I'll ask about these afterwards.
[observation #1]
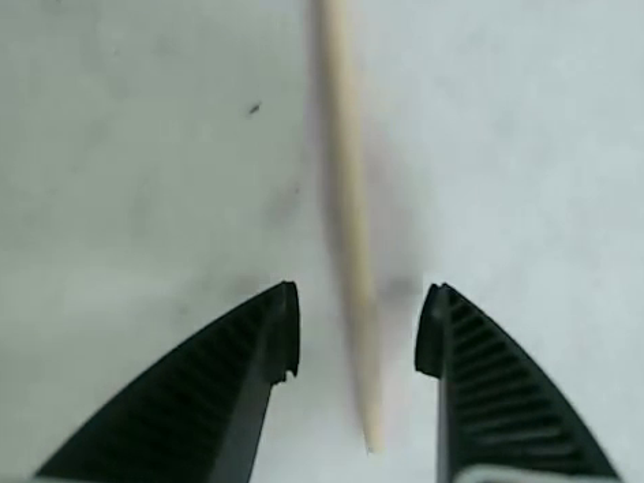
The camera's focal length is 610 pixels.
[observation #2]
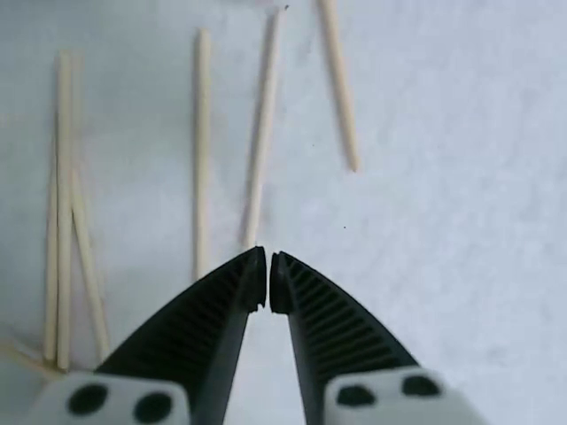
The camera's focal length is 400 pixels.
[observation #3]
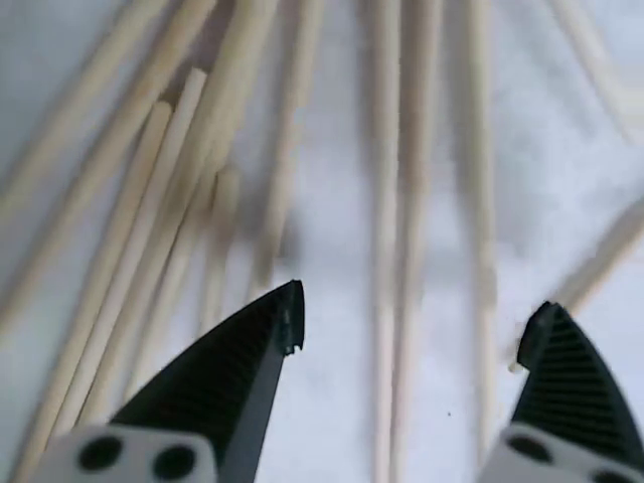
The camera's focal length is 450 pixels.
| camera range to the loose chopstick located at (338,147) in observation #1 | 12.6 cm |
